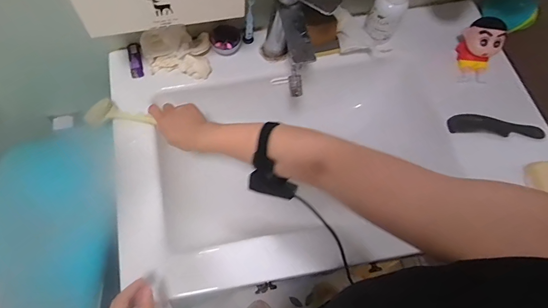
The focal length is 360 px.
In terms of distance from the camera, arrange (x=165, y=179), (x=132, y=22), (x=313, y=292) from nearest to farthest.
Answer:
(x=132, y=22) → (x=165, y=179) → (x=313, y=292)

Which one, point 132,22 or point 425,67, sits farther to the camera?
point 425,67

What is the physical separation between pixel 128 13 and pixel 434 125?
1.893ft

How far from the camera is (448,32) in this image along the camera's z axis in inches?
31.19

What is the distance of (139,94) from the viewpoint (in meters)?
0.73

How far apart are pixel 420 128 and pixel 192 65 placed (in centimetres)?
45.9

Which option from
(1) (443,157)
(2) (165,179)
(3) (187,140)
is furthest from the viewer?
(1) (443,157)

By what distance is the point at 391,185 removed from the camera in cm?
34.8

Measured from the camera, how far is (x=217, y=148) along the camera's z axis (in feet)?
1.85

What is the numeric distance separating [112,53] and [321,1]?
431 millimetres

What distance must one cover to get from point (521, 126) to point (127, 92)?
30.11 inches

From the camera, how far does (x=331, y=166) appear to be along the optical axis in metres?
0.41

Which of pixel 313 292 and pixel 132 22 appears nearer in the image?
pixel 132 22

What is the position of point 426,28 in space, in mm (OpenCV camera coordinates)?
(318, -265, 788)

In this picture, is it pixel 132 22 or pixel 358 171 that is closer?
pixel 358 171

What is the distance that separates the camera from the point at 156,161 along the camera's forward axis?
625mm

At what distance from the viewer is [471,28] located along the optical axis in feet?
2.35

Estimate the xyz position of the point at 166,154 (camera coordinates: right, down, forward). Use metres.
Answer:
(-0.204, 0.001, 0.657)

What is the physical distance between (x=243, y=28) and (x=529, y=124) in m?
0.57

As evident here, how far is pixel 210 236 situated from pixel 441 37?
62.7 cm

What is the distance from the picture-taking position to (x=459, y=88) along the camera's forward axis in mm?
766

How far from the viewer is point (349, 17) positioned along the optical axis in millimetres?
711

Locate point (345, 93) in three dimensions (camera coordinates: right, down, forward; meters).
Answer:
(0.147, -0.128, 0.768)
